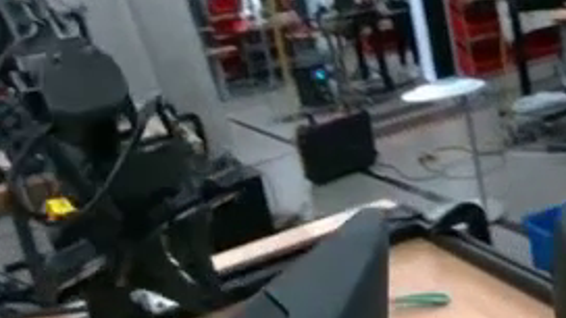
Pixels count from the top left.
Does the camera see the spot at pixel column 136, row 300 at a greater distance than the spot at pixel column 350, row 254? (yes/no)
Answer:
yes
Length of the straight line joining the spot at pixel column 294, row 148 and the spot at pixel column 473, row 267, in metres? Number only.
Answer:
4.45
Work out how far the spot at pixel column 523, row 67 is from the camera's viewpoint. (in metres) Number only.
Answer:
5.01
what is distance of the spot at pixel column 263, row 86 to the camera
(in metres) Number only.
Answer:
6.08
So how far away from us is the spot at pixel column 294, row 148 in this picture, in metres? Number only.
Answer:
5.16
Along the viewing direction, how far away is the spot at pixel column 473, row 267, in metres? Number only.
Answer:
0.72
